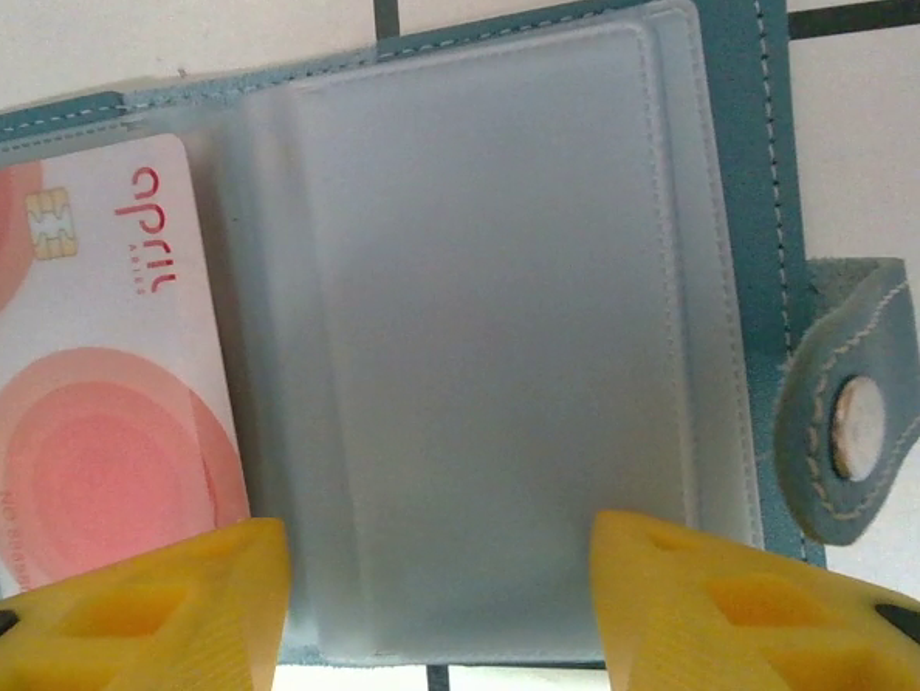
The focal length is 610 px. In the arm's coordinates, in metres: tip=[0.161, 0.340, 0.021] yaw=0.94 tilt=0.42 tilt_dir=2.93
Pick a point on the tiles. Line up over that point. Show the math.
Tiles: pixel (160, 10)
Spot straight below the gripper: (444, 533)
Gap right in the picture ≈ -0.048 m
Gap up in the picture ≈ 0.088 m
Picture right, in the arm's axes = (cos(yaw), sin(yaw)) = (cos(0.94), sin(0.94)) = (0.590, 0.808)
Picture up, in the arm's axes = (-sin(yaw), cos(yaw)) = (-0.808, 0.590)
Move = gap right · picture right + gap up · picture up = -0.048 · (0.590, 0.808) + 0.088 · (-0.808, 0.590) = (-0.099, 0.013) m
Goal = tip + move = (0.161, 0.340) + (-0.099, 0.013) = (0.062, 0.353) m
Length of the move = √((-0.099)² + 0.013²) = 0.100 m
Lined up to begin with (within 0.02 m)? 0.100 ≥ 0.02, so no
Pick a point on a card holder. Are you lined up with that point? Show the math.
Card holder: pixel (734, 118)
Spot straight below the gripper: (444, 533)
Gap right in the picture ≈ 0.044 m
Gap up in the picture ≈ 0.065 m
Picture right, in the arm's axes = (cos(yaw), sin(yaw)) = (cos(0.94), sin(0.94)) = (0.590, 0.808)
Picture up, in the arm's axes = (-sin(yaw), cos(yaw)) = (-0.808, 0.590)
Move = gap right · picture right + gap up · picture up = 0.044 · (0.590, 0.808) + 0.065 · (-0.808, 0.590) = (-0.027, 0.074) m
Goal = tip + move = (0.161, 0.340) + (-0.027, 0.074) = (0.134, 0.414) m
Length of the move = √((-0.027)² + 0.074²) = 0.079 m
Lined up (within 0.02 m)? 0.079 ≥ 0.02, so no
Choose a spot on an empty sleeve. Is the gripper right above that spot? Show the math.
Empty sleeve: pixel (471, 336)
Spot straight below the gripper: (444, 533)
Gap right in the picture ≈ 0.005 m
Gap up in the picture ≈ 0.032 m
Picture right, in the arm's axes = (cos(yaw), sin(yaw)) = (cos(0.94), sin(0.94)) = (0.590, 0.808)
Picture up, in the arm's axes = (-sin(yaw), cos(yaw)) = (-0.808, 0.590)
Move = gap right · picture right + gap up · picture up = 0.005 · (0.590, 0.808) + 0.032 · (-0.808, 0.590) = (-0.023, 0.023) m
Goal = tip + move = (0.161, 0.340) + (-0.023, 0.023) = (0.138, 0.363) m
Length of the move = √((-0.023)² + 0.023²) = 0.033 m
Lined up (within 0.02 m)? 0.033 ≥ 0.02, so no
